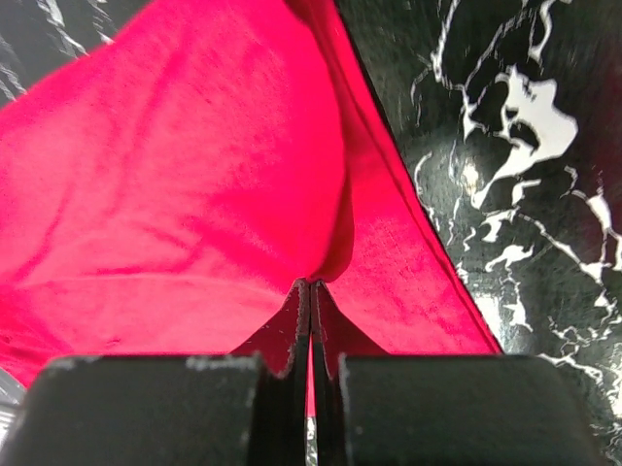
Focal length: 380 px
range to the spot at 592,230:
6.4 inches.
the spot at 577,141 distance to camera:
5.7 inches.
measured distance the spot at 577,141 to the spot at 141,223:
9.6 inches.
